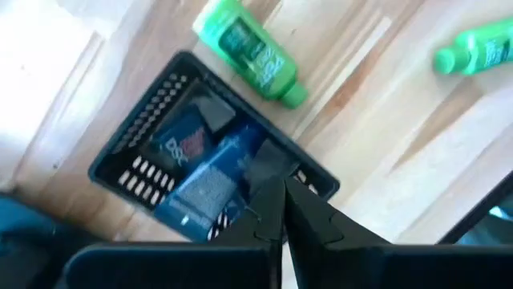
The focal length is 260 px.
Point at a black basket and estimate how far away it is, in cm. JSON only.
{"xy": [123, 171], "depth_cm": 20.2}
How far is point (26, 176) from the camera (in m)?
0.225
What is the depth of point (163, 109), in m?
0.204
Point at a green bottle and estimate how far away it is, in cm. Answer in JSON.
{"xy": [227, 27], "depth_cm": 18.6}
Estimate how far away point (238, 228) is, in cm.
6.4
